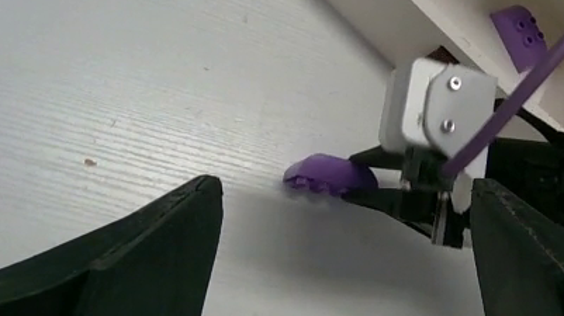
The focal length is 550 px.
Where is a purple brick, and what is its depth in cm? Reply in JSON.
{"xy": [522, 37], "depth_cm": 51.5}
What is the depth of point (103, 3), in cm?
37.9
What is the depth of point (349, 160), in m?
0.40
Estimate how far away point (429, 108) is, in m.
0.23
